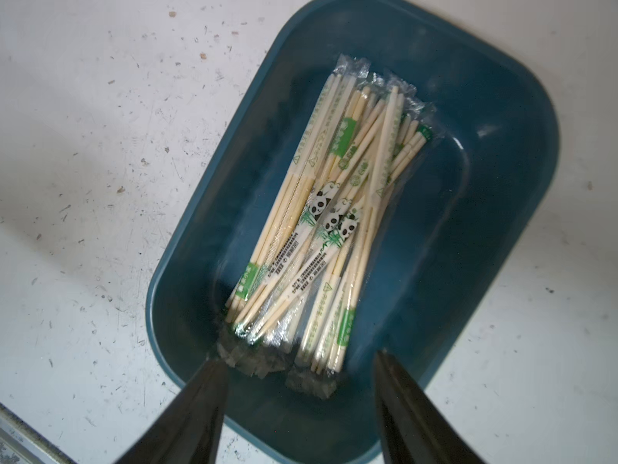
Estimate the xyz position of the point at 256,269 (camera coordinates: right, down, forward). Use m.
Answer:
(-0.042, 0.028, 0.206)

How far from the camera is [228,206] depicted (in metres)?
0.190

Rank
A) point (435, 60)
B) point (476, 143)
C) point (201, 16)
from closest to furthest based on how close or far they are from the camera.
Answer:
point (435, 60)
point (476, 143)
point (201, 16)

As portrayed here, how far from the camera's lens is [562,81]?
0.655 ft

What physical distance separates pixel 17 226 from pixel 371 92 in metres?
0.331

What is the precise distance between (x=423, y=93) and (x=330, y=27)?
0.079 meters

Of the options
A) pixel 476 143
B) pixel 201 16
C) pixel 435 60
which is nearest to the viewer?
pixel 435 60

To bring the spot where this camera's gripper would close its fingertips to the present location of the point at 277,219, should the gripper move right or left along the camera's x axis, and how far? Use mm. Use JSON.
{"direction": "left", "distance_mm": 20}

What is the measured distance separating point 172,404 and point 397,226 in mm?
175

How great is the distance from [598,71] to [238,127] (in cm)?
26.2

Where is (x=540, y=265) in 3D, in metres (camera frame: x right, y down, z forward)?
(0.172, 0.023, 0.204)

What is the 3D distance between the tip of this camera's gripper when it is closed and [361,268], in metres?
0.118

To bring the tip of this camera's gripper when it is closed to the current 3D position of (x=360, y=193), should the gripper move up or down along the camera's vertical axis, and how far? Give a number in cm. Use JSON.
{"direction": "up", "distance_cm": 7.7}

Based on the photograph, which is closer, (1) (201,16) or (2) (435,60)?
(2) (435,60)

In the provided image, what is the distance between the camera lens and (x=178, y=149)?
0.707 feet

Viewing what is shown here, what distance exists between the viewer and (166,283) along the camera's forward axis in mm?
166

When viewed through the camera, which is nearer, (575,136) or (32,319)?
(575,136)

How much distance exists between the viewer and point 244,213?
0.686 ft

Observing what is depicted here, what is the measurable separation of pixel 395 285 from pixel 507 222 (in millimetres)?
81

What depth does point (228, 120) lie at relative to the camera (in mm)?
213

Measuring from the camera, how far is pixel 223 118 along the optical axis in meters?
0.213

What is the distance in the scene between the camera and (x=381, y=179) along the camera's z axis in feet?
0.649

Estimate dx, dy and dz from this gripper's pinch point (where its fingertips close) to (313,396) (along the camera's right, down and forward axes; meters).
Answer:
(0.008, 0.072, 0.111)

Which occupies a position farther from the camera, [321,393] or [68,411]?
[68,411]

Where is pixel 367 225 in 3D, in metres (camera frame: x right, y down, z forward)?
(0.044, -0.005, 0.200)

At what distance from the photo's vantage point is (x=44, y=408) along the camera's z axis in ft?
0.746

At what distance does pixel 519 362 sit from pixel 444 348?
0.104 metres
